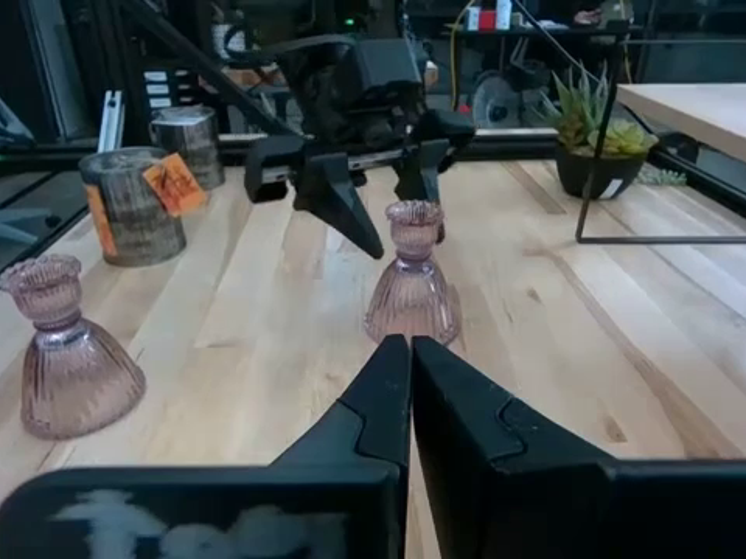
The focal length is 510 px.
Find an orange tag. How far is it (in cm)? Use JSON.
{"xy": [171, 179], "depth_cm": 44.5}
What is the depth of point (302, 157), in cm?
35.4
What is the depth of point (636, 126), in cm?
56.3
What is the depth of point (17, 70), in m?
3.094
